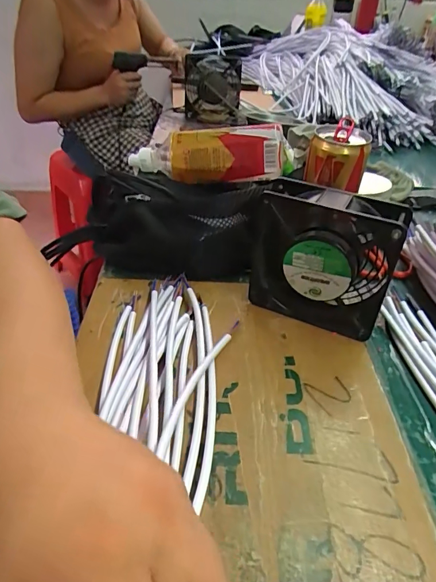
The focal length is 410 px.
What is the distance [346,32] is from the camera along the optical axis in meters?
1.133

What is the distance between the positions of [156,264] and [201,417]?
0.186 metres

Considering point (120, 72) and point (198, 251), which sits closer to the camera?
point (198, 251)

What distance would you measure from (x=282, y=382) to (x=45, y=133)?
48.98 inches

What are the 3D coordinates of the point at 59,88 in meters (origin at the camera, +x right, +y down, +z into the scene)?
(-0.439, -0.560, 1.131)

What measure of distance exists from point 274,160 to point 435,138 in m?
0.545

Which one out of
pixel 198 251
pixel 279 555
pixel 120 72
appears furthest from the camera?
pixel 120 72

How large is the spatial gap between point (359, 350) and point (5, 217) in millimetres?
315

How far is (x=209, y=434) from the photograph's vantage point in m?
0.295

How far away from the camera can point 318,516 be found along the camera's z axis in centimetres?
25.5

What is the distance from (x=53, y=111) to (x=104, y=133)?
0.151m

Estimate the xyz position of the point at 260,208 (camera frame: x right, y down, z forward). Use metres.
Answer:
(0.037, -0.074, 0.363)

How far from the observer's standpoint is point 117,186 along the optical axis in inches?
18.63

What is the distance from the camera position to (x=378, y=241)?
31.7 cm

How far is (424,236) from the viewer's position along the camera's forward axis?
1.461 ft

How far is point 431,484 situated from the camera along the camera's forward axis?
0.276 metres

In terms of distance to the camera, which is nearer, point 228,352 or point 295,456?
point 295,456

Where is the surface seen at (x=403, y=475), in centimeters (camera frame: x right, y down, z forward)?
(12.6, 12.5, 27.7)

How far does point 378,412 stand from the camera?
0.317 meters

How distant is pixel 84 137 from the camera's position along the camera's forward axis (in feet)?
3.981

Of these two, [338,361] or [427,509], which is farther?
[338,361]

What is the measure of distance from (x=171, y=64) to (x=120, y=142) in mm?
257

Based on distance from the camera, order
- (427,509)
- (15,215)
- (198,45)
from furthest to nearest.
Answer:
(198,45)
(15,215)
(427,509)
